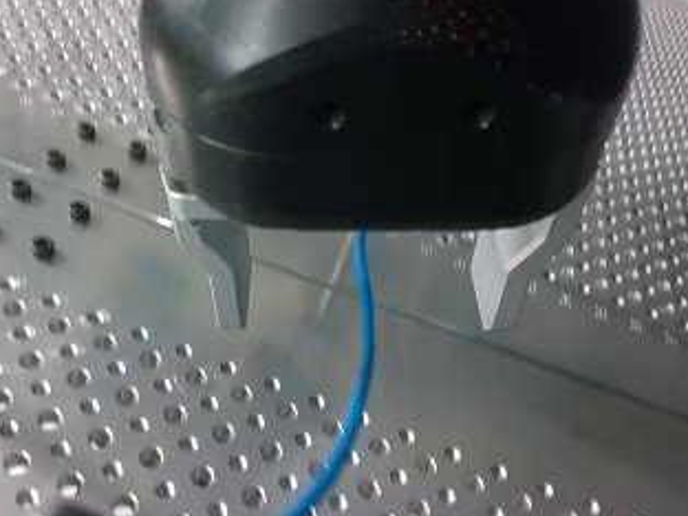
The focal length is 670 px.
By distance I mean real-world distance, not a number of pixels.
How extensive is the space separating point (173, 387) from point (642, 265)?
0.966ft

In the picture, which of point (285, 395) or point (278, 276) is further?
point (278, 276)

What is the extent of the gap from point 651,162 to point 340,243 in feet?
0.964

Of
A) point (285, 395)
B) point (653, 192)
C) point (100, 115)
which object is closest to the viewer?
point (285, 395)

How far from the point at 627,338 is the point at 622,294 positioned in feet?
0.118

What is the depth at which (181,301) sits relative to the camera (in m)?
0.297

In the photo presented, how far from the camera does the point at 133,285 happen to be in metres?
0.296

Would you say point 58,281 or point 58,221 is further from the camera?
point 58,221

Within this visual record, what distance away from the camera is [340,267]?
0.342 metres

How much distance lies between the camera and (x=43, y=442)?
232 millimetres

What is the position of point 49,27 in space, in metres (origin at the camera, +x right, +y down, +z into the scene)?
(-0.193, -0.151, 0.435)

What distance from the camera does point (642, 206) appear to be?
1.534ft

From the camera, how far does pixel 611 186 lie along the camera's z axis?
477 millimetres

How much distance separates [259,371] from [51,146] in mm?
175

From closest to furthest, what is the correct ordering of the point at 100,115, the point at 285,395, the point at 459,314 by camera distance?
1. the point at 285,395
2. the point at 459,314
3. the point at 100,115

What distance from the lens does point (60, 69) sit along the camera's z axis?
0.404 m

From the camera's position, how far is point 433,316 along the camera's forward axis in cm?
33.4

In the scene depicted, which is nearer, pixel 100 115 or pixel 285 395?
pixel 285 395

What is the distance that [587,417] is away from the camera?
312 millimetres

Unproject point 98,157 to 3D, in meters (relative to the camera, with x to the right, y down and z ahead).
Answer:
(-0.131, -0.054, 0.354)

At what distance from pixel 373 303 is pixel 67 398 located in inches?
5.81

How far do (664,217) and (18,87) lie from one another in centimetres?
41.7

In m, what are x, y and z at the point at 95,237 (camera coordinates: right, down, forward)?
(-0.117, -0.010, 0.311)
